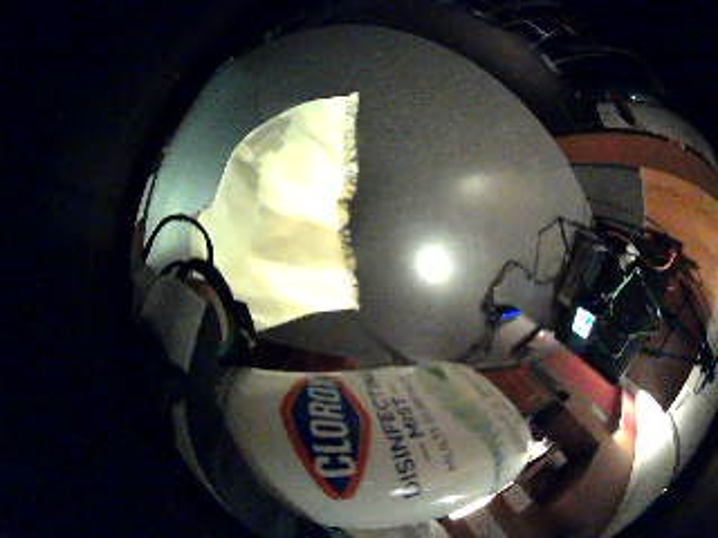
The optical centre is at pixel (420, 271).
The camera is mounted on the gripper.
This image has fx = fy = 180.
what depth is the spot at (481, 191) at
30.4 centimetres.
Quick one: depth of the spot at (398, 229)?
28.3 centimetres.
Distance of the spot at (443, 173) from the lens?
27.4 centimetres.
Who is nearer to the camera, the spot at (501, 220) or the spot at (335, 133)?
The spot at (335, 133).
Report the depth value at the spot at (429, 173).
26.8 centimetres.
